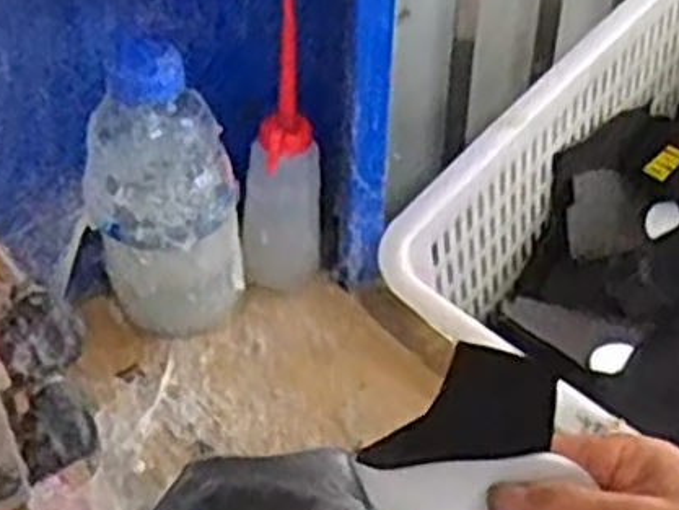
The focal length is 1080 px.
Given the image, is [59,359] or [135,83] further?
[135,83]

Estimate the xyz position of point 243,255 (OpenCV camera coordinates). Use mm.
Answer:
(-60, 0, 680)

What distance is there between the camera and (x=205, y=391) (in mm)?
638

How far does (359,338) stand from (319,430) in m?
0.077

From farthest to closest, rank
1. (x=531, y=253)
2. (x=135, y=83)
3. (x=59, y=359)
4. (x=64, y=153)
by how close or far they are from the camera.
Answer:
(x=531, y=253) → (x=64, y=153) → (x=135, y=83) → (x=59, y=359)

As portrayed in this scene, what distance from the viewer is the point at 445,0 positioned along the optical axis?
2.785ft

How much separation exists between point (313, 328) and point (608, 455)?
279 mm

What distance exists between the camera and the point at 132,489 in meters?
0.589

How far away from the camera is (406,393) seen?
25.13 inches

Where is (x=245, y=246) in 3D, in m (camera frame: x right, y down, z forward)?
(-0.059, -0.005, 0.677)

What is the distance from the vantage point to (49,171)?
0.641 meters

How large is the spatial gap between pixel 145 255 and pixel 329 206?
12.4cm

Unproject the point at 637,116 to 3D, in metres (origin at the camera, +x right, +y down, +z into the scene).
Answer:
(0.250, -0.116, 0.891)

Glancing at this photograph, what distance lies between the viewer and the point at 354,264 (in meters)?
0.692

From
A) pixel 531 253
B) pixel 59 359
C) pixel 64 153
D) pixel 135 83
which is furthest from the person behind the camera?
pixel 531 253

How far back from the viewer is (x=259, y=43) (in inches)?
24.80

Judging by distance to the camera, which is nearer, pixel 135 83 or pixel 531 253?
pixel 135 83

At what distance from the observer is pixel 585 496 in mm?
410

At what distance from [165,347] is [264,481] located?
0.239 metres

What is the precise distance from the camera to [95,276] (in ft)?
2.216

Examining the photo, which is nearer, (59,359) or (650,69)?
(59,359)

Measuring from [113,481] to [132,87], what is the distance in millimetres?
214

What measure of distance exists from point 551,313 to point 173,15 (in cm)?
38.0
